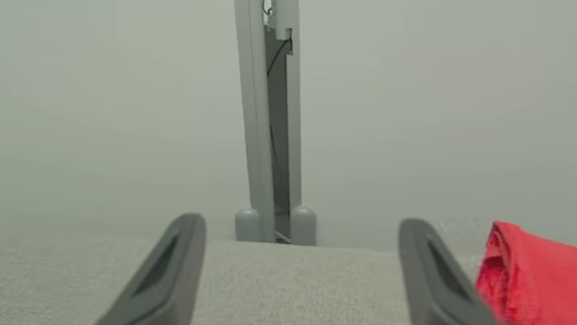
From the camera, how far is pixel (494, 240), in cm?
35.7 cm.
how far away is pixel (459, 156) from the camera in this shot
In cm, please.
71.0 cm.
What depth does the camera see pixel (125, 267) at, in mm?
384 mm.
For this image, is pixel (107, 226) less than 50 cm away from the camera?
No.
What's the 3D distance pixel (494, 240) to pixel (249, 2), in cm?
46.7 cm.
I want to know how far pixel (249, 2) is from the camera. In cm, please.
68.5 cm.
